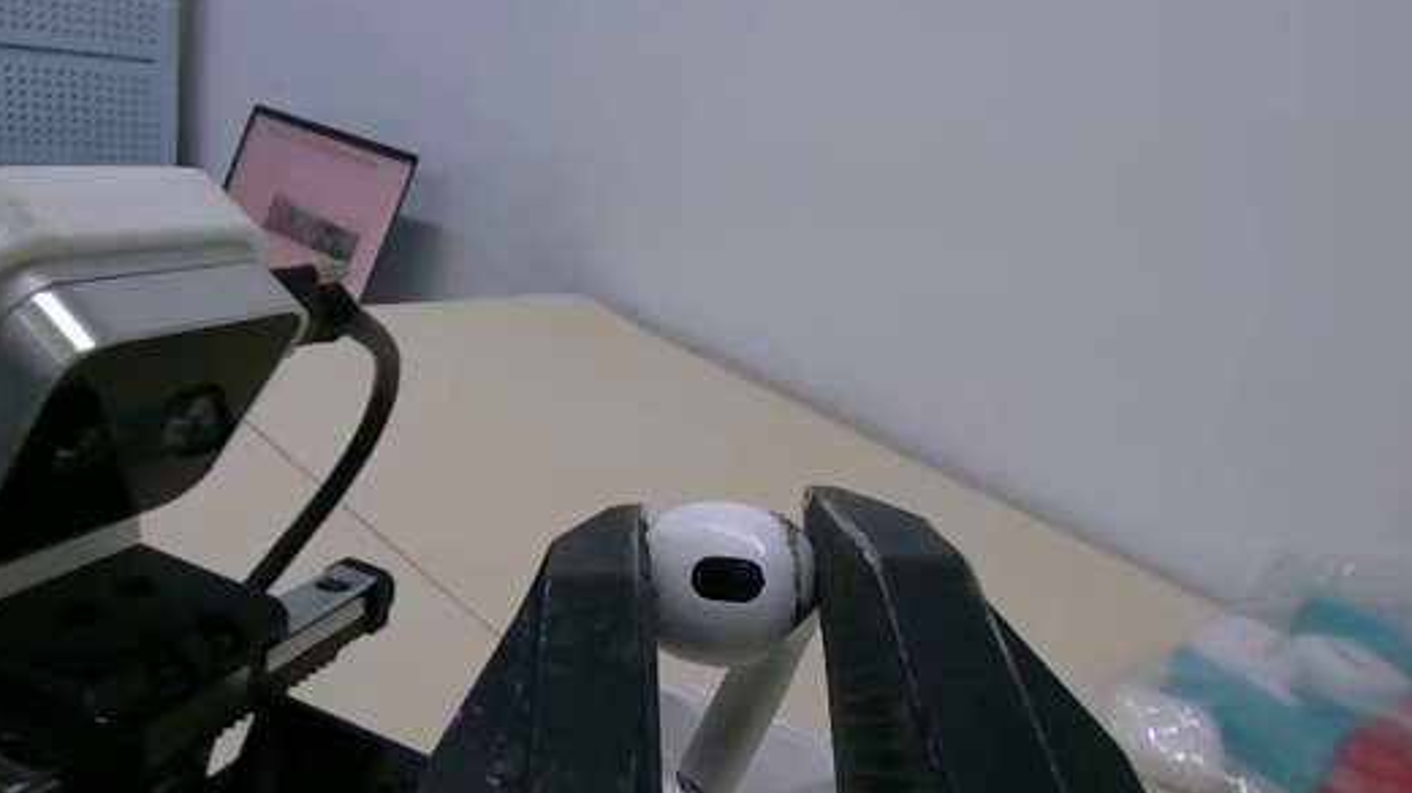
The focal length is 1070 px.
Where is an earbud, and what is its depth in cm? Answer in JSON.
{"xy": [731, 566], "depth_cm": 9.8}
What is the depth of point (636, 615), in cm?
7.6
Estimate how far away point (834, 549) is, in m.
0.092
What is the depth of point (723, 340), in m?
0.813
